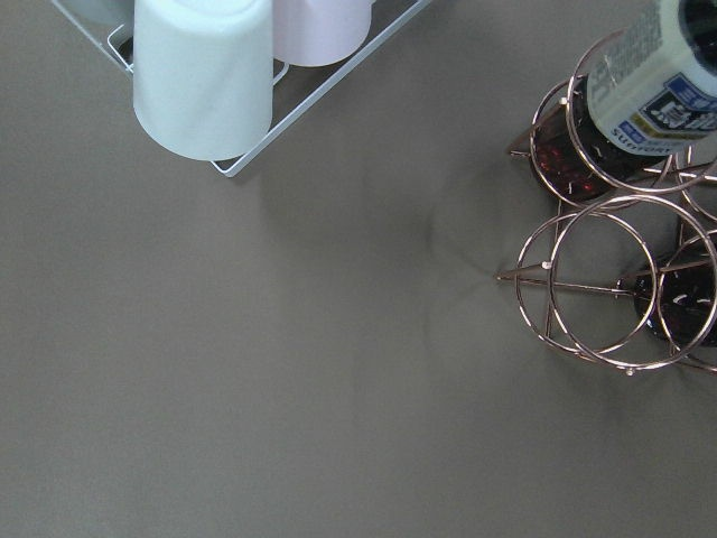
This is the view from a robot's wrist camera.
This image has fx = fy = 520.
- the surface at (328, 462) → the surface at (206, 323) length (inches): 5.1
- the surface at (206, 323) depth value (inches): 14.6
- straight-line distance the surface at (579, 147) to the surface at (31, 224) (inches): 14.4
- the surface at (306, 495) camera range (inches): 14.4
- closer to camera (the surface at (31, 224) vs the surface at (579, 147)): surface at (579, 147)
